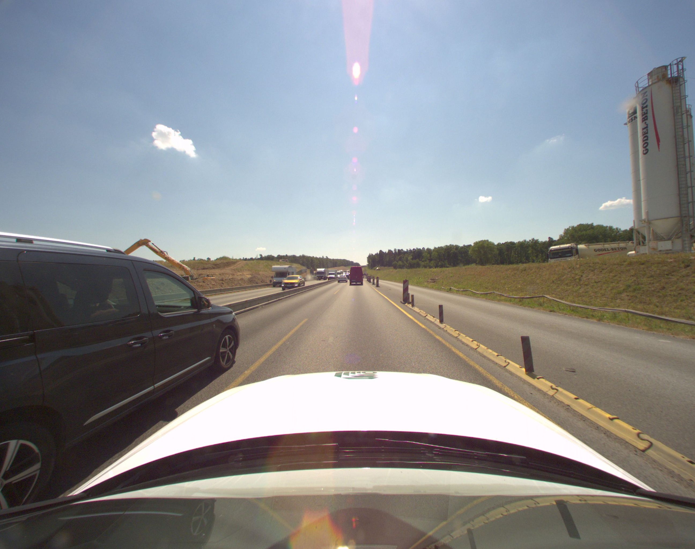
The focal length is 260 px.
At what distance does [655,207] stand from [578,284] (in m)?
18.5

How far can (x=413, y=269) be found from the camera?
67872mm

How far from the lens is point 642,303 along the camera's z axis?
10379 mm

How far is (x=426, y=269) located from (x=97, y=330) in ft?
186

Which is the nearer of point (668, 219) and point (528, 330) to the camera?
point (528, 330)

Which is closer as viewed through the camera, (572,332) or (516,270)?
(572,332)

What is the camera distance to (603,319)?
8.61 meters

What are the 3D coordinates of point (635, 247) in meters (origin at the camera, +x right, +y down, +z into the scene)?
(30.83, -2.74, 28.29)

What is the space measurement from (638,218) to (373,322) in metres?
36.4

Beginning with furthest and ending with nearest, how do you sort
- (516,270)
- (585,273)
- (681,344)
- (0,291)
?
(516,270)
(585,273)
(681,344)
(0,291)

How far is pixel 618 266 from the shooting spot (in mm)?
13439

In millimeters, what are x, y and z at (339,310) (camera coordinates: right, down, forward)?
(-551, 1594, 11291)

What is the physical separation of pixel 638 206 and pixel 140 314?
4170 cm

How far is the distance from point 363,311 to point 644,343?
7784mm

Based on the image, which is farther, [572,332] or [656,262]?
[656,262]

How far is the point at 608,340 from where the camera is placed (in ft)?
19.2

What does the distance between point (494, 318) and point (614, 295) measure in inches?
299

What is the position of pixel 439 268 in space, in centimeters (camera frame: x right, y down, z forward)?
(1597, -88, 4771)

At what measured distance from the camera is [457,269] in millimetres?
35317

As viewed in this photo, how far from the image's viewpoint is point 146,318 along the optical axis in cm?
260

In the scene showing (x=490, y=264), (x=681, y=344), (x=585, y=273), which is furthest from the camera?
(x=490, y=264)

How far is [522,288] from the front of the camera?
18092 mm

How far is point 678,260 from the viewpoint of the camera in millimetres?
11090
